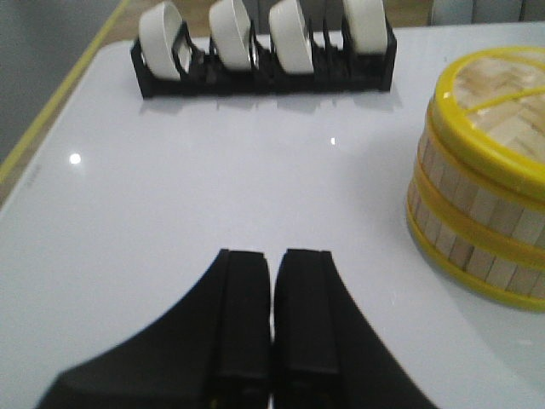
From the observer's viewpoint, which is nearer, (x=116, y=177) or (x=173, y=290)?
(x=173, y=290)

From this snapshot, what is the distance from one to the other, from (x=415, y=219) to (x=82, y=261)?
14.01 inches

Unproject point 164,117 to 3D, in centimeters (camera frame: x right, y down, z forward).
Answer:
(-16.9, -10.6, 65.0)

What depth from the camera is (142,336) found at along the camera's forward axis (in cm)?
7.6

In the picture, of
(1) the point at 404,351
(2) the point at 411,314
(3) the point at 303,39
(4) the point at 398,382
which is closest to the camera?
(4) the point at 398,382

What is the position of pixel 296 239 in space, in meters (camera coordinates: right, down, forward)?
(0.026, 0.059, 0.456)

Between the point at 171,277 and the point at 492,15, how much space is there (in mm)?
922

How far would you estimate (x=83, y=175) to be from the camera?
553 mm

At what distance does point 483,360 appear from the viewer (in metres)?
0.351

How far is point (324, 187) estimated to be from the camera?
51.7 cm

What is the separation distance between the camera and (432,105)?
0.400m

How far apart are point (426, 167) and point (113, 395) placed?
0.390m

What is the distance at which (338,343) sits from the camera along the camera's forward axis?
8.0cm

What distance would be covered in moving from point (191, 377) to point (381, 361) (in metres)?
0.034

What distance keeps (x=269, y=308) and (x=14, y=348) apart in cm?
38.4

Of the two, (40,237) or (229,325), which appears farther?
(40,237)

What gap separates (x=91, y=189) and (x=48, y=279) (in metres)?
0.136

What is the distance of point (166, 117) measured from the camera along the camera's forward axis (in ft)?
2.132

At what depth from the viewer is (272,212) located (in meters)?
0.488

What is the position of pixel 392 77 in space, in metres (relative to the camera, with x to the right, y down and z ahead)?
(0.202, -0.183, 0.709)

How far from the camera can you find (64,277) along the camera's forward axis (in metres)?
0.431

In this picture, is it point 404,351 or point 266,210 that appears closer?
point 404,351

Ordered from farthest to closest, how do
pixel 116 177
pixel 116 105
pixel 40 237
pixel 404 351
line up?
pixel 116 105 → pixel 116 177 → pixel 40 237 → pixel 404 351
